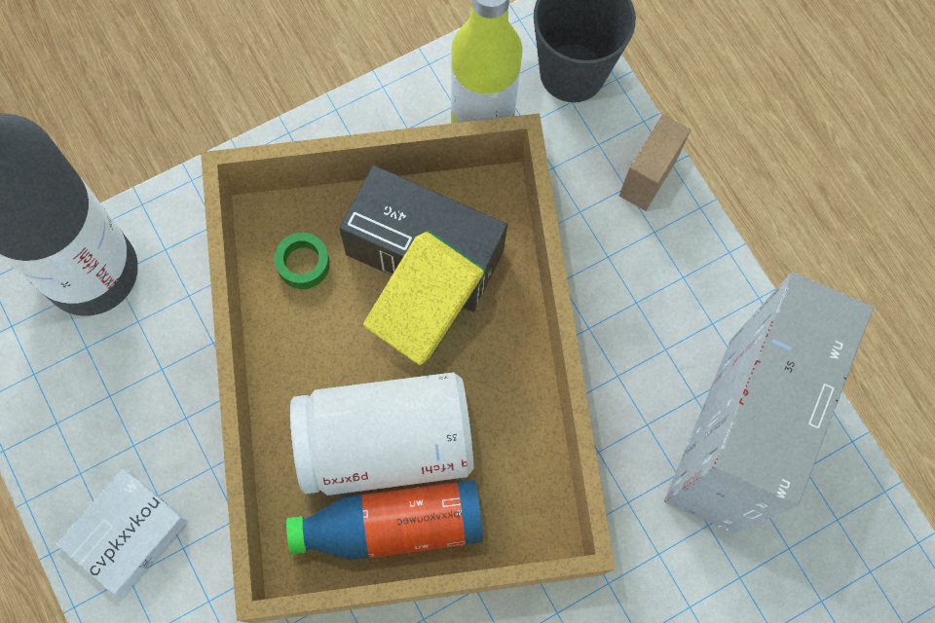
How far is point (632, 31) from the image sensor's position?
103.6 cm

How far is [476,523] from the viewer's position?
3.160 feet

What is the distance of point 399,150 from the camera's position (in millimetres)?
1047

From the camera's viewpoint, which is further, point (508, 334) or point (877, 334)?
point (877, 334)

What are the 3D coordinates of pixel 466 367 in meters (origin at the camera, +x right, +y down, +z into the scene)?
(-0.001, 0.050, 1.050)

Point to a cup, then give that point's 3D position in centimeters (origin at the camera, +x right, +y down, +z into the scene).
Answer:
[580,41], at (11.0, -26.2, 113.6)

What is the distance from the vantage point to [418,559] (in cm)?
100.3

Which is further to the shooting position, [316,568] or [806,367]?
[316,568]

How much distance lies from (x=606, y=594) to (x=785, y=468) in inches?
9.32

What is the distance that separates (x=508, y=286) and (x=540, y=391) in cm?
10.2

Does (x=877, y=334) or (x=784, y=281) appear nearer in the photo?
(x=784, y=281)

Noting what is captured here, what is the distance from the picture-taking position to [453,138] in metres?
1.038

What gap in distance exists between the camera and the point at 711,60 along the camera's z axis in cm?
213.5

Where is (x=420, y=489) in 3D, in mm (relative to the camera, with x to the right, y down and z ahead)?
(-39, 148, 980)

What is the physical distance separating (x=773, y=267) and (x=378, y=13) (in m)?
0.845

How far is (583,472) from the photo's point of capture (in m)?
0.954

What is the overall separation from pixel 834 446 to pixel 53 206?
0.682 meters

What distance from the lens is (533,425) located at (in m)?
1.037
